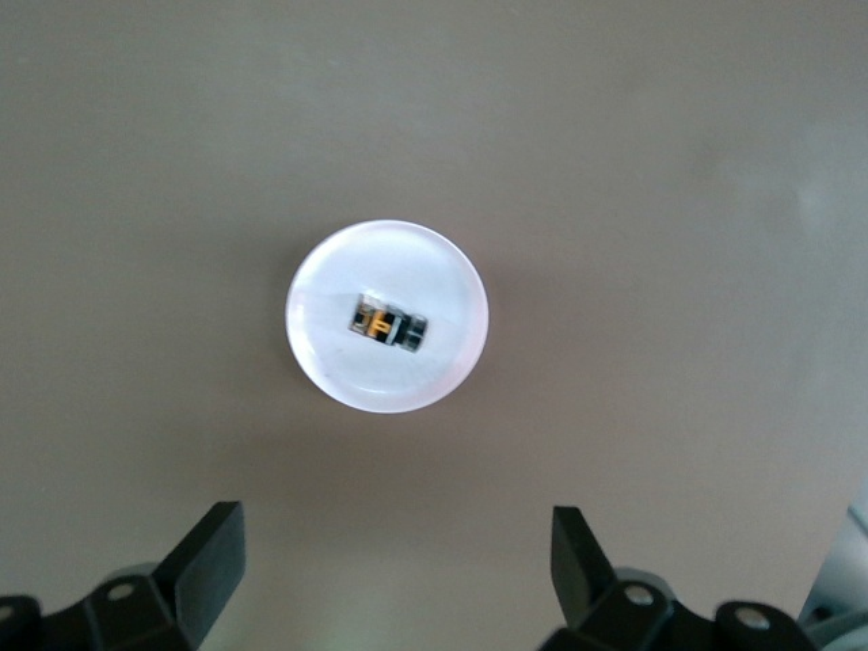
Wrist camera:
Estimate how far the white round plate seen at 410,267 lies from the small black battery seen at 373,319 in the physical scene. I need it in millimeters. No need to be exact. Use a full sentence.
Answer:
The 3D distance between the small black battery seen at 373,319 and the white round plate seen at 410,267 comes to 59 mm.
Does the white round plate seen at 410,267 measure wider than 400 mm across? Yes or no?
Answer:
no
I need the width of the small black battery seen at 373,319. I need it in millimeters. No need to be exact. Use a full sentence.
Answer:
Side to side, the width of the small black battery seen at 373,319 is about 35 mm.
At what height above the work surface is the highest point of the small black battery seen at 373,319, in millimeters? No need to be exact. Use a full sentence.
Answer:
The top of the small black battery seen at 373,319 is 25 mm above the work surface.
